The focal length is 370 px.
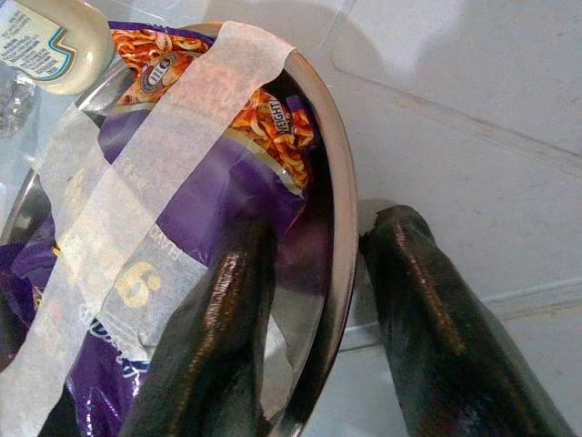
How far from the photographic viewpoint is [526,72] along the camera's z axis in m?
0.096

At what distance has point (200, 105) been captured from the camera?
0.113 meters

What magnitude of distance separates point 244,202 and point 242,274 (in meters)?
0.036

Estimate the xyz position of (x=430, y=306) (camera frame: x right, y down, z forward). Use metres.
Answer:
(0.024, 0.016, 0.064)

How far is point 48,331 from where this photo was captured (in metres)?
0.122

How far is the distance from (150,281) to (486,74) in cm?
11.1

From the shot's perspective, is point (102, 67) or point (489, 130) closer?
point (489, 130)

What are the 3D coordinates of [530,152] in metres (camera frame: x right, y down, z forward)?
(0.061, -0.016, 0.093)

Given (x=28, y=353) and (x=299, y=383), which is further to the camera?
(x=28, y=353)

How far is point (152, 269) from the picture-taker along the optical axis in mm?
106

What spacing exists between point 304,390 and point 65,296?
0.294 feet

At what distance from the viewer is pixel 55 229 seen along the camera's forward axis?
0.135 m

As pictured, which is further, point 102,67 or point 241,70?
point 102,67

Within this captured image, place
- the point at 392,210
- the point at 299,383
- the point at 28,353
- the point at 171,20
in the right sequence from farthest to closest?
the point at 171,20 → the point at 28,353 → the point at 392,210 → the point at 299,383

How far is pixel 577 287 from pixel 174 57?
0.436 ft

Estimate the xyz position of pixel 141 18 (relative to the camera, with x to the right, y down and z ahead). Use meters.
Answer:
(-0.082, -0.108, 0.202)

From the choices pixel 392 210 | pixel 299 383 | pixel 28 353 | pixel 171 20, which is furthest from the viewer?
pixel 171 20

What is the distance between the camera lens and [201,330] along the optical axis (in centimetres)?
6.0

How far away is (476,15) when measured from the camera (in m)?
0.106

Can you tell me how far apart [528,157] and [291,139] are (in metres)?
0.062

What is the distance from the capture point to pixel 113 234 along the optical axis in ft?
0.375

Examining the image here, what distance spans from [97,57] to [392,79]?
0.158m

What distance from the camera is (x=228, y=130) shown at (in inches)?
4.21
